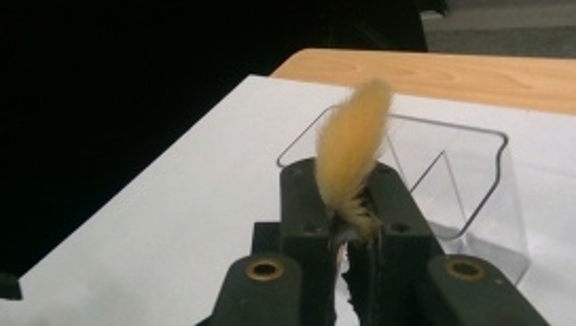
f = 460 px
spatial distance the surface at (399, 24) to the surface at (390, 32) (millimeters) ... 52
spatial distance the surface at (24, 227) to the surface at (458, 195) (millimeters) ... 1033
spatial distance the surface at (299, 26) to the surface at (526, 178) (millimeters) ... 1234
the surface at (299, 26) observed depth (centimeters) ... 147.1
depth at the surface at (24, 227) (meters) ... 1.035
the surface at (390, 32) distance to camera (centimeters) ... 152.4
